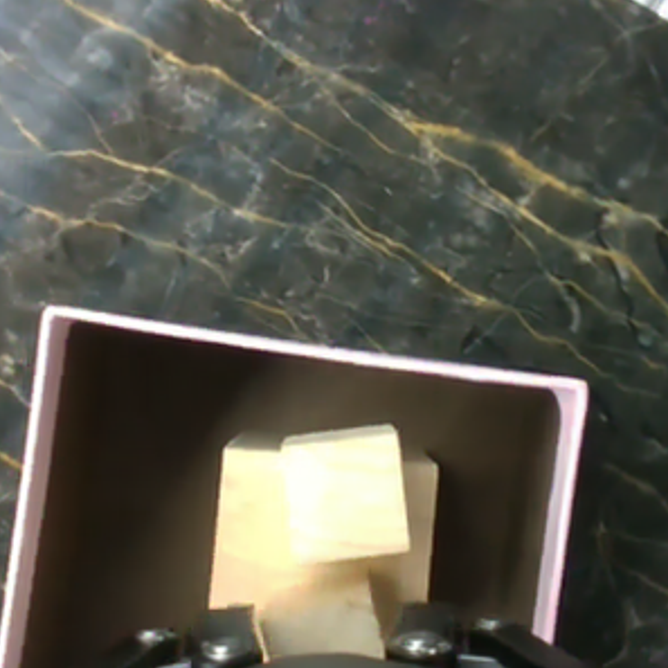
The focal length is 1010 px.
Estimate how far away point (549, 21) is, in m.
0.342
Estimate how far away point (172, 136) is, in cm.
34.1
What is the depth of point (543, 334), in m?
0.341
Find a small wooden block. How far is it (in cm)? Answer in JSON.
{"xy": [342, 464], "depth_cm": 25.3}
